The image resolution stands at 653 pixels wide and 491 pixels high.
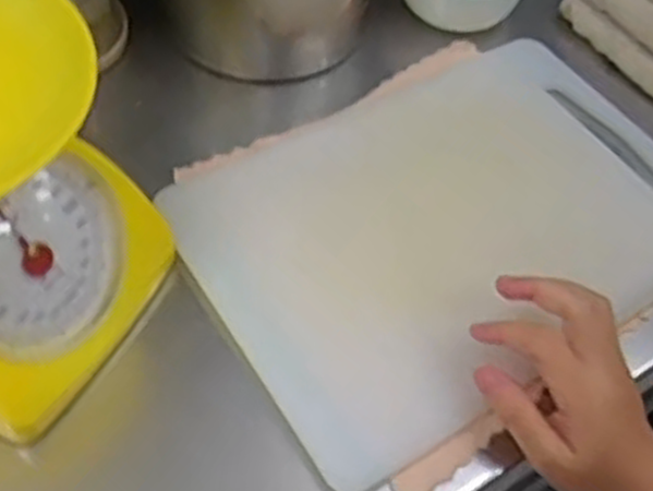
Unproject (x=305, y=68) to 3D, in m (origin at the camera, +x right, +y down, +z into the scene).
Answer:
(-0.015, -0.129, 0.620)

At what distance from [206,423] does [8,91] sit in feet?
0.957

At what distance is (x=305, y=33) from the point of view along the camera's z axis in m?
0.597

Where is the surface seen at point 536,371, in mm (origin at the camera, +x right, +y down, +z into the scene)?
(110, 64, 462)

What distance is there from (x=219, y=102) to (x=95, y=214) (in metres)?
0.196

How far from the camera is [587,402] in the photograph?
0.457 m

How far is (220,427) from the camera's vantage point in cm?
60.3

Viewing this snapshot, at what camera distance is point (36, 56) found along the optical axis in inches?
15.50

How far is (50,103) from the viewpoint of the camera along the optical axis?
384mm

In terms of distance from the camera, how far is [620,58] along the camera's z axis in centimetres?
64.4

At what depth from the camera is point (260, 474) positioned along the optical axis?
607 millimetres

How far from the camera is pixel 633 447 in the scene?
0.452 meters

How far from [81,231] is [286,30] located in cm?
21.6

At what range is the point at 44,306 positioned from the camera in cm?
45.0

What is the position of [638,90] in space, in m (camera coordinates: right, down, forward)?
(0.231, -0.115, 0.634)
